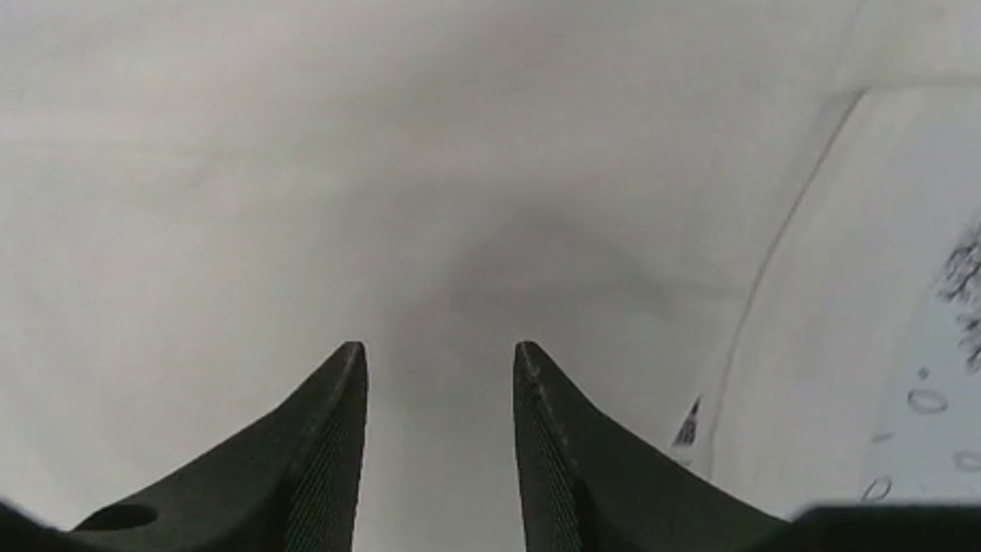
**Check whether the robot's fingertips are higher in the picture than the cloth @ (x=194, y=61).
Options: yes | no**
no

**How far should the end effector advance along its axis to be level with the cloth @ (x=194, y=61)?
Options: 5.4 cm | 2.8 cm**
5.4 cm

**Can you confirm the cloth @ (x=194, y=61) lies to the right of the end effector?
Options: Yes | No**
No

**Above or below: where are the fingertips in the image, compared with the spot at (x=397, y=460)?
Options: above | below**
above

